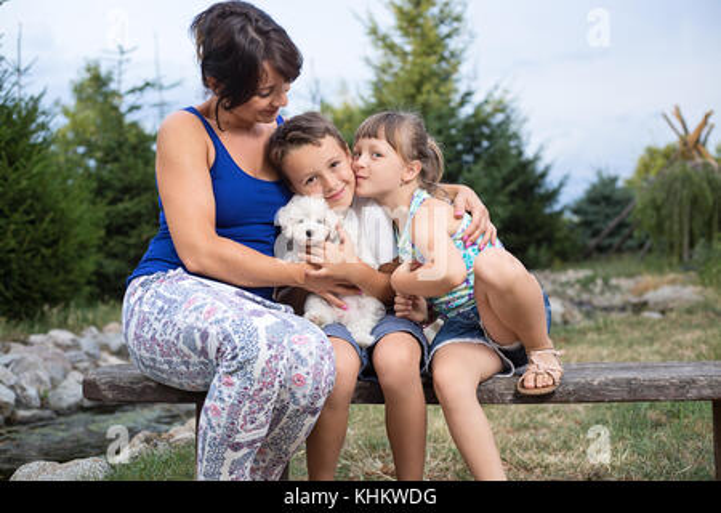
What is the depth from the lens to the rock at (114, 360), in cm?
588.3
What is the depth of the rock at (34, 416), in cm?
453.5
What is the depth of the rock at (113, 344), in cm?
629.3
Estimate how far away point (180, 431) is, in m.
3.879
